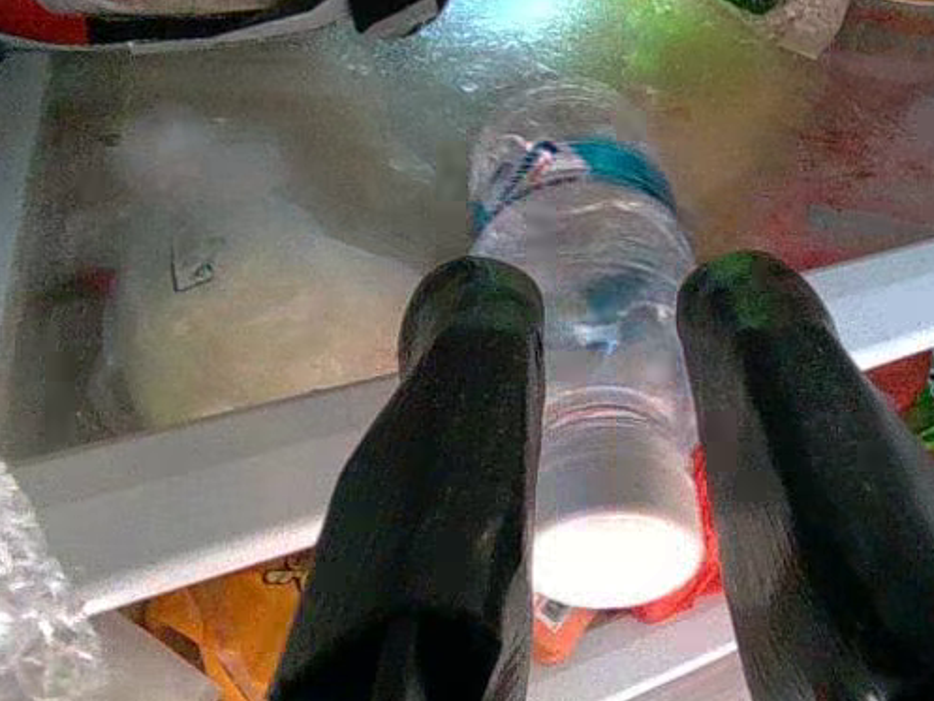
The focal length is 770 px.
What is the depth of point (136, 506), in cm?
15.2
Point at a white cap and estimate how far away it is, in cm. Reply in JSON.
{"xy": [617, 500], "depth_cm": 11.0}
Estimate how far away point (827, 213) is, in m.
0.297
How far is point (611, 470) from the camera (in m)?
0.113
